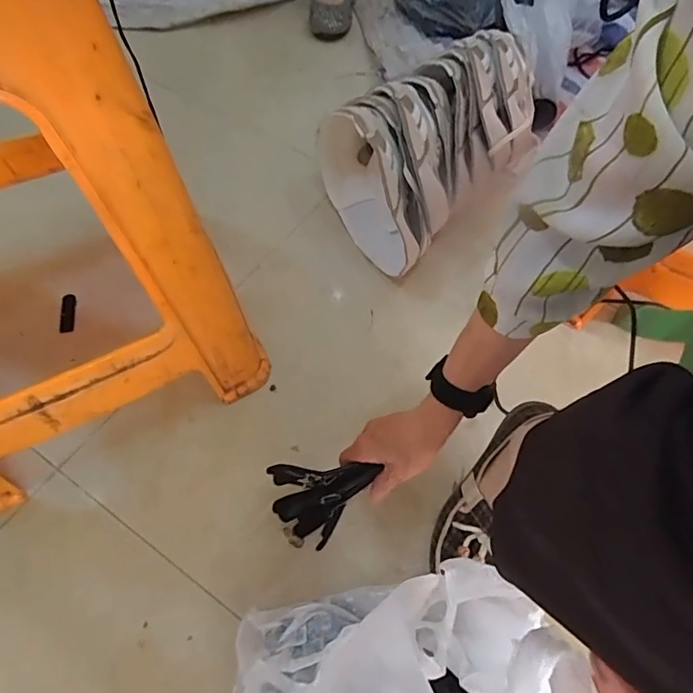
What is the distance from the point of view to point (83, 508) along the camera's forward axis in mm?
544

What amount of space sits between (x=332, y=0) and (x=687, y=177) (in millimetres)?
1062

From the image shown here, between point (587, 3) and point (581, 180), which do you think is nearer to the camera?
point (581, 180)

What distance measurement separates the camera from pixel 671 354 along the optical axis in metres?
0.446

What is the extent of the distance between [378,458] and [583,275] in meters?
0.263

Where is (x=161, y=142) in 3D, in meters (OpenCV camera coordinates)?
(-0.133, -0.147, 0.356)

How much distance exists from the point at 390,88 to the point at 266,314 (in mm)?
367

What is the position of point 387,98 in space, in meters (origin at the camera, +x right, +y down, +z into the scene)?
(0.058, -0.353, 0.703)

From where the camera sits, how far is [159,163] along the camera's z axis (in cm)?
36.3

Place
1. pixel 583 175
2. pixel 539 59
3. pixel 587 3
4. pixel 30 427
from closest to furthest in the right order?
1. pixel 583 175
2. pixel 30 427
3. pixel 539 59
4. pixel 587 3

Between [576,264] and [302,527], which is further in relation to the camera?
[302,527]

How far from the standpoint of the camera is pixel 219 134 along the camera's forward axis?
3.205ft

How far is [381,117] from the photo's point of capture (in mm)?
694

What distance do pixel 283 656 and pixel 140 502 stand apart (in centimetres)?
22.8

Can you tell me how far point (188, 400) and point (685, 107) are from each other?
0.551m

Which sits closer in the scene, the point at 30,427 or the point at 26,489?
the point at 30,427

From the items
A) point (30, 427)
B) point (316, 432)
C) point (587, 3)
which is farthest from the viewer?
point (587, 3)

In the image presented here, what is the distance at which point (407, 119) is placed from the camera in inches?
26.97

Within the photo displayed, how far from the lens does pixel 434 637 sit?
1.491ft

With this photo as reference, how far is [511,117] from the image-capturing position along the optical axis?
0.727 meters

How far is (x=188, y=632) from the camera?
0.495 m

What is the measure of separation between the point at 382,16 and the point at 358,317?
789mm

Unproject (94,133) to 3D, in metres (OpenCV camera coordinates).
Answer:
(-0.163, -0.137, 0.319)
